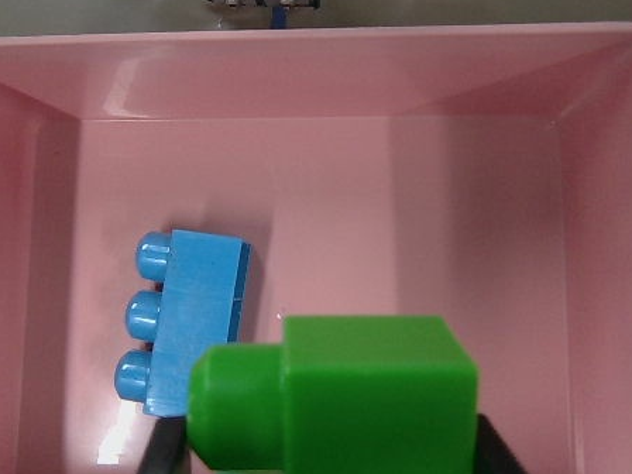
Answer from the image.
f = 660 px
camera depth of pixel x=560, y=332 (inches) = 14
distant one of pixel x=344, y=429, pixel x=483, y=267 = pixel x=483, y=267
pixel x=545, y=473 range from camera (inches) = 14
